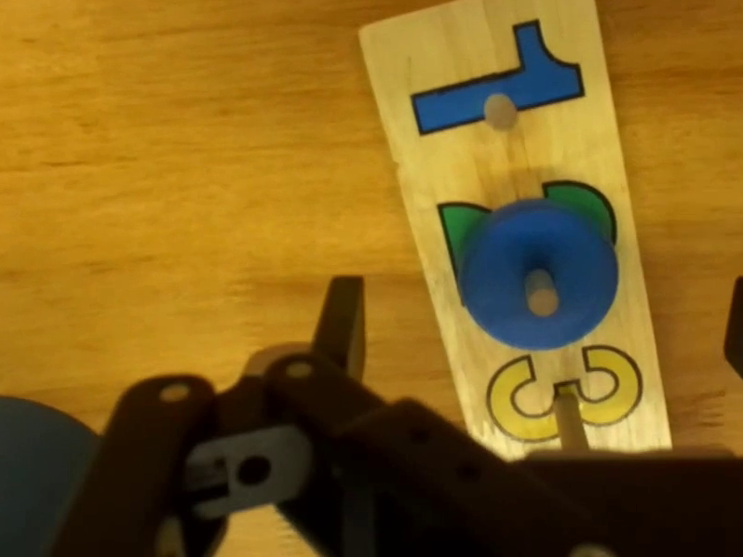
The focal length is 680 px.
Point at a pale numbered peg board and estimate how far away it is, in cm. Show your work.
Location: (507, 42)
Edges: (418, 248), (630, 206)
Size in pixels = sqrt((630 - 418)^2 + (248 - 206)^2) = 216 px
Real size: about 5.6 cm
Depth = focal length * real size / size in pixels = 680 * 5.6 / 216 = 17.6 cm
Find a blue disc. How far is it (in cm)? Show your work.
Location: (533, 237)
Edges: (481, 226), (593, 326)
Size in pixels = sqrt((593 - 481)^2 + (326 - 226)^2) = 150 px
Real size: about 3.9 cm
Depth = focal length * real size / size in pixels = 680 * 3.9 / 150 = 17.7 cm
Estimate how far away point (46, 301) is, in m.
0.199
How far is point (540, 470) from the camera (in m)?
0.092
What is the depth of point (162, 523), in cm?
8.1
